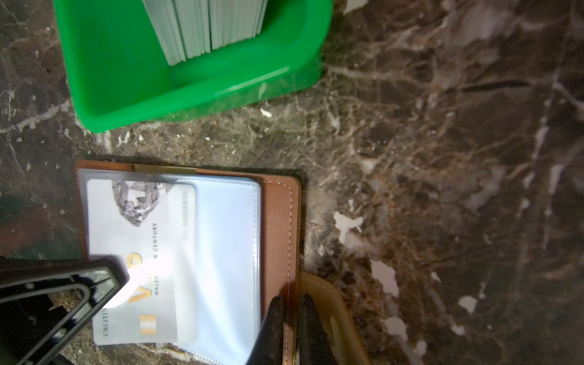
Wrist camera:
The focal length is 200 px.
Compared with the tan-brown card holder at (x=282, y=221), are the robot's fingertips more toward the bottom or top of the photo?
The robot's fingertips are closer to the bottom edge than the tan-brown card holder at (x=282, y=221).
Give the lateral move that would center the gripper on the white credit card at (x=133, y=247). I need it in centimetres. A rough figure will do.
Best guess: 8cm to the left.
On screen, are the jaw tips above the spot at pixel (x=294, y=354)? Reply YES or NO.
YES.
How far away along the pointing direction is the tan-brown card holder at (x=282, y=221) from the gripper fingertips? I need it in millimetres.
Estimated 15mm.
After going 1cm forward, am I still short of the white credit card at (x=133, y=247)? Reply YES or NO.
YES.
